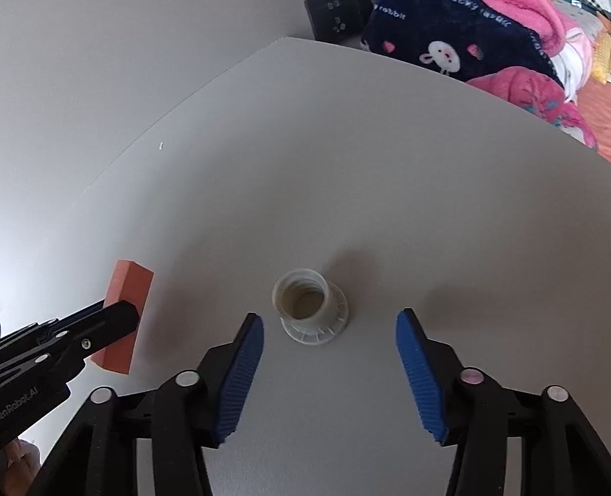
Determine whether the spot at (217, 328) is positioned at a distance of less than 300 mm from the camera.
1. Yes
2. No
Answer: 1
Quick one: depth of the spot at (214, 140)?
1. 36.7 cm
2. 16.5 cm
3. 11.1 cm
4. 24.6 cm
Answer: 4
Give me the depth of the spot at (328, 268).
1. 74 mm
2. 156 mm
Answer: 2
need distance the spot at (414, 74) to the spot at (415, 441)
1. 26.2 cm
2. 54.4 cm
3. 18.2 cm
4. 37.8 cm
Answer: 1
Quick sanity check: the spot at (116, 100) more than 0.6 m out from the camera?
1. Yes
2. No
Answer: 2
